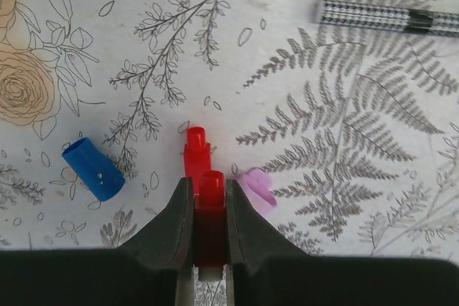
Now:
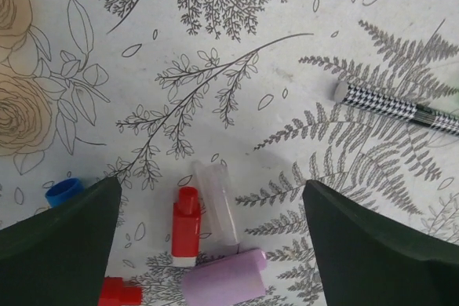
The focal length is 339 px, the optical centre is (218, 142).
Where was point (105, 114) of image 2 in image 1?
[98, 74]
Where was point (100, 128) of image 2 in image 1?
[97, 87]
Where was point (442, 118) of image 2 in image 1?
[443, 19]
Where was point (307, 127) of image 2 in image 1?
[293, 56]
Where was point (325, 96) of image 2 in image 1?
[306, 19]
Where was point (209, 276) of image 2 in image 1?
hidden
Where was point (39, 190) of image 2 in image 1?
[60, 152]
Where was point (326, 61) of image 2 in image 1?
out of view
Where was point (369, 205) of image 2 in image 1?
[380, 130]
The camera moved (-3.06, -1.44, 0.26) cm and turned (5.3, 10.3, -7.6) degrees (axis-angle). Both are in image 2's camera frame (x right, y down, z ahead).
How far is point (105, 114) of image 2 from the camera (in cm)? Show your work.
Match in image 1: (98, 74)
Lens distortion: small
Corrected for the turn = (98, 74) rotated by (-5.3, -10.3, 7.6) degrees = (36, 82)
Disparity in x = 36 − 105 = -69 px
Pixels from centre = 36 − 218 = -182 px
Depth = (focal length × move right − pixels from centre × move ahead) ÷ disparity = (339 × (-3.06) − (-182) × 0.26) ÷ (-69) = (-1037.34 − (-47.32)) ÷ (-69) = -990.02 ÷ (-69) = 14.3 cm
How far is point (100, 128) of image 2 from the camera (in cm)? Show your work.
Match in image 1: (97, 87)
Lens distortion: small
Corrected for the turn = (97, 87) rotated by (-5.3, -10.3, 7.6) degrees = (32, 95)
Disparity in x = 32 − 100 = -68 px
Pixels from centre = 32 − 218 = -186 px
Depth = (focal length × move right − pixels from centre × move ahead) ÷ disparity = (339 × (-3.06) − (-186) × 0.26) ÷ (-68) = (-1037.34 − (-48.36)) ÷ (-68) = -988.98 ÷ (-68) = 14.5 cm
